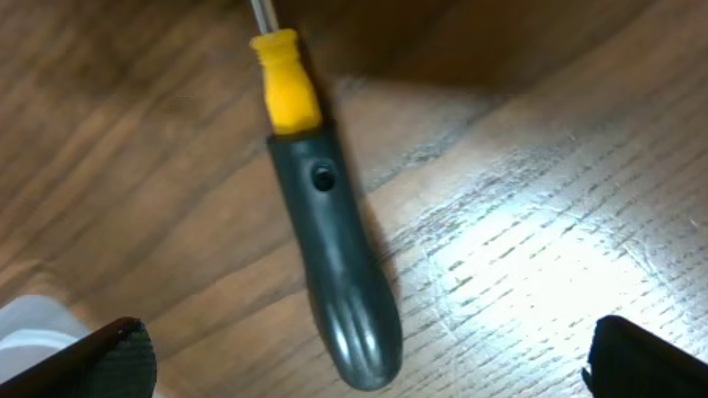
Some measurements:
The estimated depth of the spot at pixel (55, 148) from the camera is 15 cm.
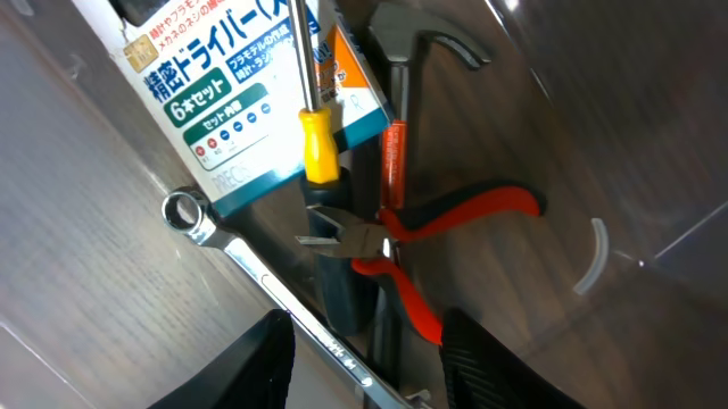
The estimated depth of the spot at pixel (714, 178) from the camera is 17 cm.
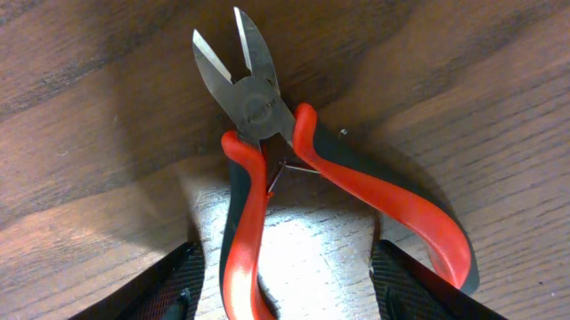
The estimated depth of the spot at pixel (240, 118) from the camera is 7 cm.
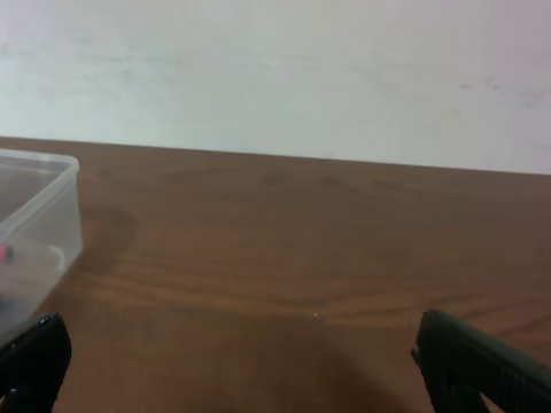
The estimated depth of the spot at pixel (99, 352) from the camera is 27 cm.
